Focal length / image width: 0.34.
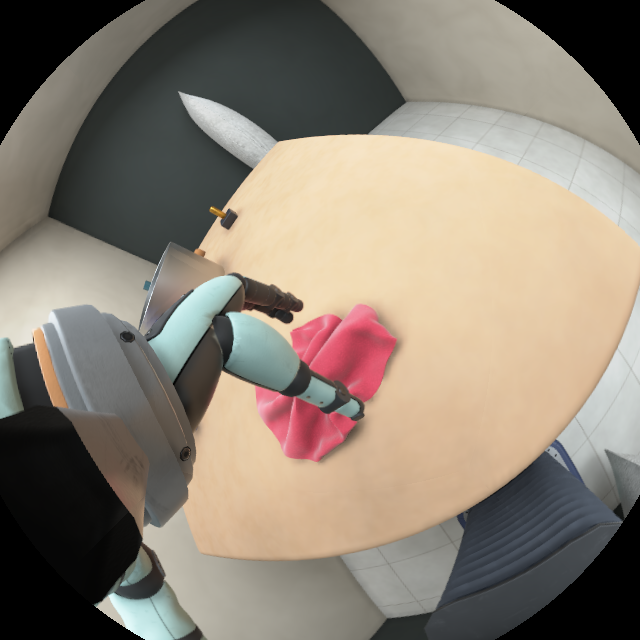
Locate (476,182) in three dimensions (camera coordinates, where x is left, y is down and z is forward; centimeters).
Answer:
(-18.8, -16.5, 17.9)

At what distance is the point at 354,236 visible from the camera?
28.0 cm

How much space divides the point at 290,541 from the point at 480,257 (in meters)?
0.41

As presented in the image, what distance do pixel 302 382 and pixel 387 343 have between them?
0.13m

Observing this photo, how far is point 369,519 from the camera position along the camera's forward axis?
0.15 m

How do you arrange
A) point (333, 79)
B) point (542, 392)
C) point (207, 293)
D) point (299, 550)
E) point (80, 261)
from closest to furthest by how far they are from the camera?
point (207, 293) → point (542, 392) → point (299, 550) → point (80, 261) → point (333, 79)

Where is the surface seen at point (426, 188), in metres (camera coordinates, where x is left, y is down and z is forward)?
(-0.137, -0.169, 0.225)

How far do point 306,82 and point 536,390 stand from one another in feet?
7.82

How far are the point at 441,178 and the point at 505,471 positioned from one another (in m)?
0.33

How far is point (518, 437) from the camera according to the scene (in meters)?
0.10

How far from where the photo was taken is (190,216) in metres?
1.57

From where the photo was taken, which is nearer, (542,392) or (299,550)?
(542,392)

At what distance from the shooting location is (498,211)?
0.16 m

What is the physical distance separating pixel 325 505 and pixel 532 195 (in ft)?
1.37

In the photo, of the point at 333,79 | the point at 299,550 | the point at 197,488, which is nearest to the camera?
the point at 299,550

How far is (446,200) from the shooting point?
0.666 ft

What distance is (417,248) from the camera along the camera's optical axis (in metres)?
0.21

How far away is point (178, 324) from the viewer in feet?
0.20

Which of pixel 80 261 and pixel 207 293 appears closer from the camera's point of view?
pixel 207 293

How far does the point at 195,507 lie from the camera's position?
364 mm

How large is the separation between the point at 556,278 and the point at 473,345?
0.11 m

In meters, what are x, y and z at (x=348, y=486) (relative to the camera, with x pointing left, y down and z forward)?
(-0.030, 0.173, 0.182)
